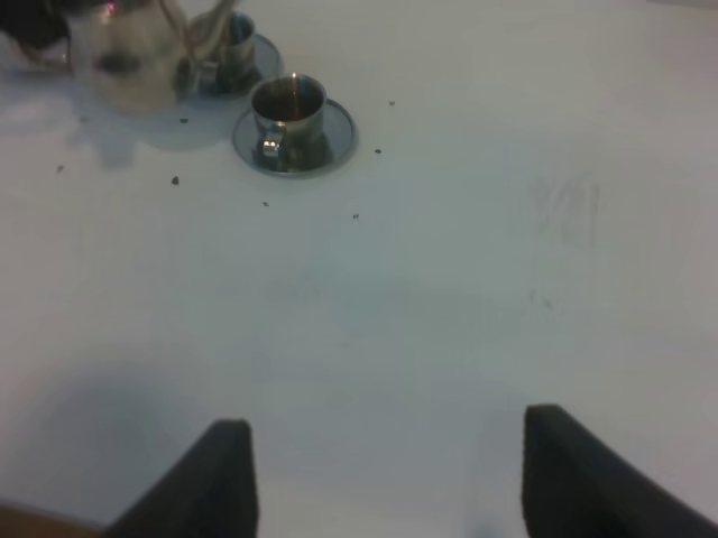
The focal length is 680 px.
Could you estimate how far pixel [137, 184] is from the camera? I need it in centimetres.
Around 50.8cm

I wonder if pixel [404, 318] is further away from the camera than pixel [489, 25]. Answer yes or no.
No

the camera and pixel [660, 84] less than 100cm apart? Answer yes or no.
Yes

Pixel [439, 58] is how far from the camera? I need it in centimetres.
Around 60.8cm

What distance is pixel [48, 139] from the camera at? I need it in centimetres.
Around 53.9cm

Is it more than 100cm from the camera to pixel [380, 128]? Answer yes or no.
No

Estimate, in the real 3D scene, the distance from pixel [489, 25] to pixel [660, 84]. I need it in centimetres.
Around 16.1cm

